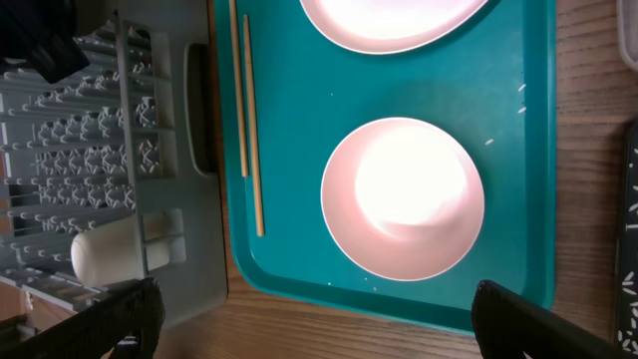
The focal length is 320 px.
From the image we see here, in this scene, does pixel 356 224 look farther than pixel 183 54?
No

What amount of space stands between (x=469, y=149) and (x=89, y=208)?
557 mm

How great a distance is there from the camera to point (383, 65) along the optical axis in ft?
0.914

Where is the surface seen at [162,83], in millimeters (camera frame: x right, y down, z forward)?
(-164, -102, 345)

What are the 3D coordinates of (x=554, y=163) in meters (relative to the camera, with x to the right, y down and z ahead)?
(0.160, -0.010, 0.215)

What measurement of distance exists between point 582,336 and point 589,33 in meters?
0.231

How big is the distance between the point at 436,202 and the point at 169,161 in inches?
10.76

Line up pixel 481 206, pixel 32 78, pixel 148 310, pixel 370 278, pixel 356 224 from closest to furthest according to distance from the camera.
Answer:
1. pixel 148 310
2. pixel 481 206
3. pixel 356 224
4. pixel 370 278
5. pixel 32 78

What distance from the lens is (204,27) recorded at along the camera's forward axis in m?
0.376

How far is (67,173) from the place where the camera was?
0.539 metres

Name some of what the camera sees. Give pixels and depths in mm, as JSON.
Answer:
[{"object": "small white cup", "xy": [110, 253], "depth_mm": 325}]

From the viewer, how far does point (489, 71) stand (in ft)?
0.780

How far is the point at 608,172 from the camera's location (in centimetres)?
21.0

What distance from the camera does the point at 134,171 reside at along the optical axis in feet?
1.024

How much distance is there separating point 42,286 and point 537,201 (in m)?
0.636

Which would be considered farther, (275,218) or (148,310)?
(275,218)

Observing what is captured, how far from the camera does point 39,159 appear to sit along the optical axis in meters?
0.594

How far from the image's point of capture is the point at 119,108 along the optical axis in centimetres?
46.9
